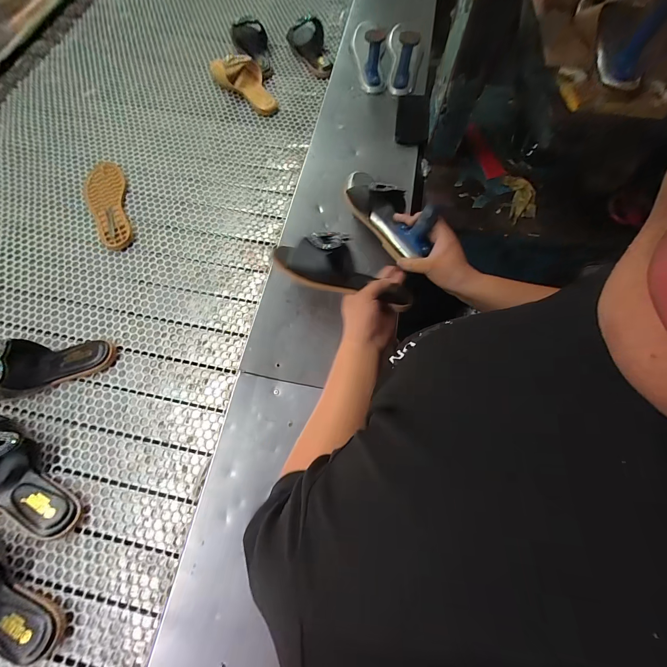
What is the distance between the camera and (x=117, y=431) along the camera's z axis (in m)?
0.475

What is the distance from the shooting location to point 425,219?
0.468 metres

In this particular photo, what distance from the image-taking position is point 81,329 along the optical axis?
0.538 metres

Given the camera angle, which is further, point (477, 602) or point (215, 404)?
point (215, 404)

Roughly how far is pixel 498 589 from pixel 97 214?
834 mm

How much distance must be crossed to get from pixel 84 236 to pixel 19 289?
147mm

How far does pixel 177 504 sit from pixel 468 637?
1.326 ft

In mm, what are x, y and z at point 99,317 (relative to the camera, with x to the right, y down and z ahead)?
(-422, -28, 548)

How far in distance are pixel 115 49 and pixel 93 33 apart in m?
0.104

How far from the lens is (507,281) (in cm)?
44.9

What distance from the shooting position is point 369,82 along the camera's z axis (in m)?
0.694

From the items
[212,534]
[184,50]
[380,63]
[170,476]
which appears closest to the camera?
[212,534]

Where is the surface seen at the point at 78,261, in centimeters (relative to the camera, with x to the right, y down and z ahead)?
(-49.3, -13.9, 58.7)

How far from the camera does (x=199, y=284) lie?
22.52 inches

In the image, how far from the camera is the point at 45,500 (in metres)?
0.418

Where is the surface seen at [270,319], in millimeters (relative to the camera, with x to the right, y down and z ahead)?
(-104, -23, 502)

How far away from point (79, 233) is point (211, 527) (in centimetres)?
60.9

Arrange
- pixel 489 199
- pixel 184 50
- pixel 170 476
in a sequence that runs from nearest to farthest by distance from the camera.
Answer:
pixel 170 476, pixel 489 199, pixel 184 50

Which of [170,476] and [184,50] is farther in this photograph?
[184,50]

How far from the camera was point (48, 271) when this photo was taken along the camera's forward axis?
1.898 feet

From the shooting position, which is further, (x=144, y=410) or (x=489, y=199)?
(x=489, y=199)

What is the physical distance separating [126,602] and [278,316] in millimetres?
436

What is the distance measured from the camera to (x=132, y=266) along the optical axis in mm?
584
